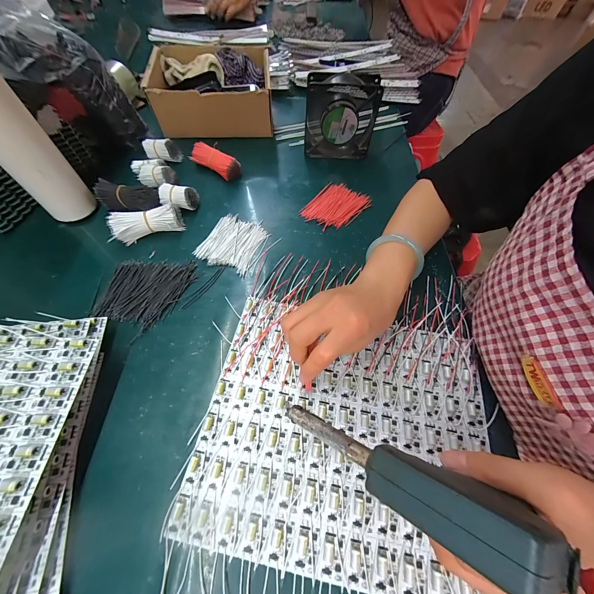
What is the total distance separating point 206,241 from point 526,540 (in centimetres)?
39.7

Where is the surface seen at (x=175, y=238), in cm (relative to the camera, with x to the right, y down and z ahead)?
(-18.3, -8.8, 37.8)

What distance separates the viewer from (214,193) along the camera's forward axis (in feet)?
1.393

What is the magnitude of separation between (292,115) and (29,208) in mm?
493

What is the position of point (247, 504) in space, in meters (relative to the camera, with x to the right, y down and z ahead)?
(-0.045, 0.189, 0.228)

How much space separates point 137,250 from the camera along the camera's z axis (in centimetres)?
36.3

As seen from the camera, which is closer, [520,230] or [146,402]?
[520,230]

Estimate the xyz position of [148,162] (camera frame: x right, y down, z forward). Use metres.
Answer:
(-0.248, -0.225, 0.419)

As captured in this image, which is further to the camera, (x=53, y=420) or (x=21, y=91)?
(x=21, y=91)

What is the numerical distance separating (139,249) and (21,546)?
31.3 cm

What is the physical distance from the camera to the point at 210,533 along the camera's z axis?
0.217 metres

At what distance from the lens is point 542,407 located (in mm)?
203

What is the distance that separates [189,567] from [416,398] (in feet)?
0.843

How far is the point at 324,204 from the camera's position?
16.47 inches

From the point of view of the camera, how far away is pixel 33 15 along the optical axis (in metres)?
0.296

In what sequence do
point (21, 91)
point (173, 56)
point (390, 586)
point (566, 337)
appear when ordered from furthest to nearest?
point (173, 56), point (21, 91), point (390, 586), point (566, 337)

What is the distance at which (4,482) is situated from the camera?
18.6 centimetres

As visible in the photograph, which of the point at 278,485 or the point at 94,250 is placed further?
the point at 94,250

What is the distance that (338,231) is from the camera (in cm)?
39.9

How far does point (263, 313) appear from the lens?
319 mm

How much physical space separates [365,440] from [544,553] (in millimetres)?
162

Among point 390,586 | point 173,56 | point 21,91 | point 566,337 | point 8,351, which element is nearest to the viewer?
point 566,337

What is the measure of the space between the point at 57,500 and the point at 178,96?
0.538 meters
